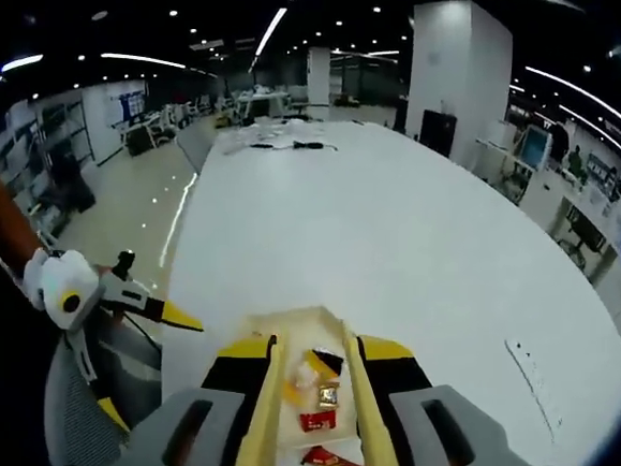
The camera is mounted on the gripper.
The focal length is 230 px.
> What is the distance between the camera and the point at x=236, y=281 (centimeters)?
The point at x=236, y=281 appears at a camera distance of 40.5 centimeters.
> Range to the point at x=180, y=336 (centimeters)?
In camera coordinates, the point at x=180, y=336 has a depth of 30.7 centimeters.
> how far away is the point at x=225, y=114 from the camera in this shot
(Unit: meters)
Relative to the camera, the point at x=225, y=114 sits at a depth of 5.044 meters.
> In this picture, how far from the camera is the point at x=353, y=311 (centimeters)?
The point at x=353, y=311 has a depth from the camera of 35.4 centimeters.
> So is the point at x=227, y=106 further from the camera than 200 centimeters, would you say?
yes
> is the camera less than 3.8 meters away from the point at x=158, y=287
yes
